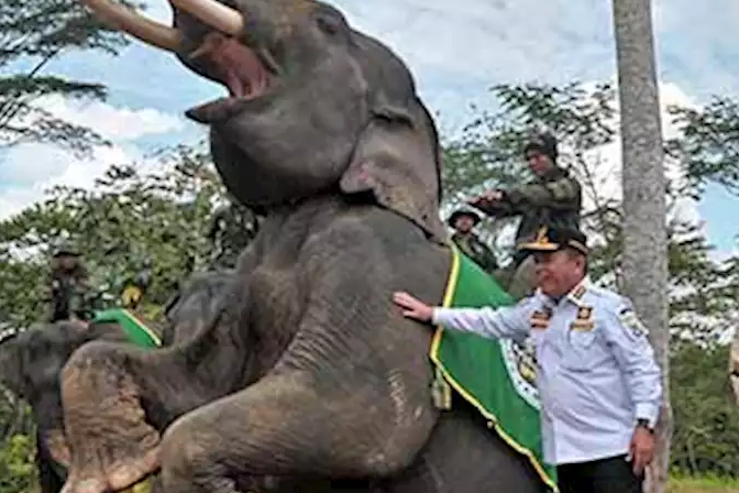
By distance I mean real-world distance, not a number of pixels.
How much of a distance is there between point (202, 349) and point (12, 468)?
13.8m

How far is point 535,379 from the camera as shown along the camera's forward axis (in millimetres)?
5473

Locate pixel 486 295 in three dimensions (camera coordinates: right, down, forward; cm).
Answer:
(39, 16, 522)

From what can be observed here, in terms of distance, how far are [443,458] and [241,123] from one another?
1275mm

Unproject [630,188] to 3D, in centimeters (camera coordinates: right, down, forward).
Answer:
(168, -37, 1006)

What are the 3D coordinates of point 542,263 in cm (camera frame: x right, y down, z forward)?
(57, 6, 516)

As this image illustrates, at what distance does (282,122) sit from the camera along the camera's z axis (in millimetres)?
5120

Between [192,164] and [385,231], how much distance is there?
20.0m

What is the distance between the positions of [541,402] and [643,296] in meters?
4.95

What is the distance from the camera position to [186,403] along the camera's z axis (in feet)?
17.5

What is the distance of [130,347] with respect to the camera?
17.7 feet

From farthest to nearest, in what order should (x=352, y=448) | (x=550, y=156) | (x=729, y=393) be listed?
(x=729, y=393), (x=550, y=156), (x=352, y=448)

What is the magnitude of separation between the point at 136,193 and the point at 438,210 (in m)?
19.5

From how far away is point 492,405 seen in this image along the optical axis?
203 inches

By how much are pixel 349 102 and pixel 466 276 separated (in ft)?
2.31

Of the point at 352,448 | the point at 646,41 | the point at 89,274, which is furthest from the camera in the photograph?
the point at 89,274

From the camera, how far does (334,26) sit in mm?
5338

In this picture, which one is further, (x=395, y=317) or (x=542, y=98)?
(x=542, y=98)

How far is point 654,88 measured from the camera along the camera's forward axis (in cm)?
1009

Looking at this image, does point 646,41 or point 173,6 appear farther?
point 646,41

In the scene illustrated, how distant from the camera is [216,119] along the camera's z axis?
5.09 meters

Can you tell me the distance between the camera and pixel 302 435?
4638 mm
